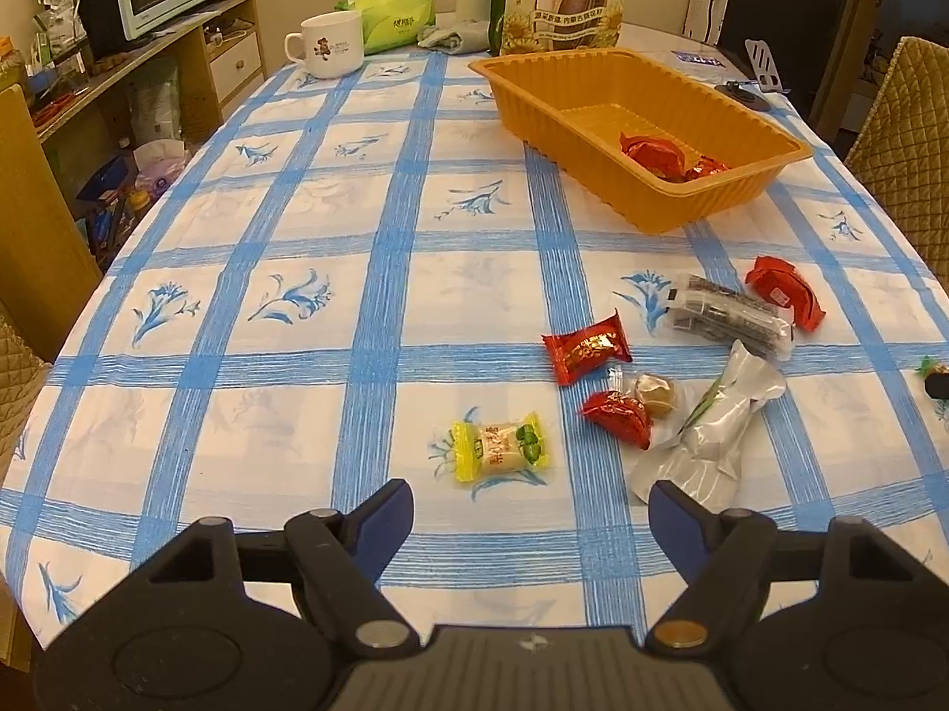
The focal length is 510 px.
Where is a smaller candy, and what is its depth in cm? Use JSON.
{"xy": [578, 353], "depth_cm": 28.4}
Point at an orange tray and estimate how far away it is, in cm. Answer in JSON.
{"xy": [631, 85], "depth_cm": 51.7}
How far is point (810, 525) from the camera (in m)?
0.24
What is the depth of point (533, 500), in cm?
24.1
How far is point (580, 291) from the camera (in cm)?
33.3
